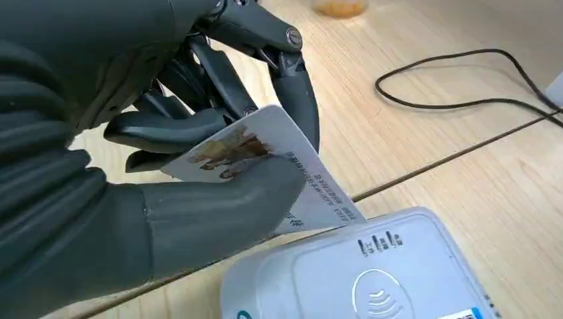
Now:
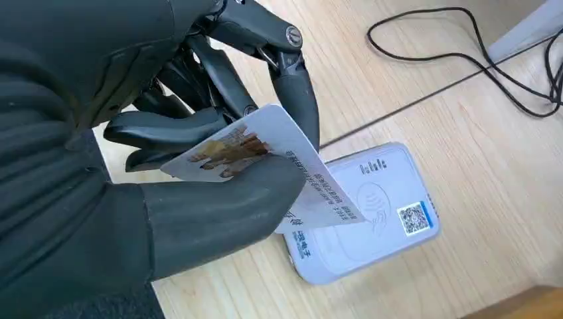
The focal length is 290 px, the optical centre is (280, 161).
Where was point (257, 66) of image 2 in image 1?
hidden
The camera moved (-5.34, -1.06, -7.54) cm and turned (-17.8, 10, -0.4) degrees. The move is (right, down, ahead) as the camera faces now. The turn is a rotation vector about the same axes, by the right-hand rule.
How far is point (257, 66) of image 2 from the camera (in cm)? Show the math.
In image 1: hidden, so can't triangulate
Estimated depth ≈ 28.7 cm
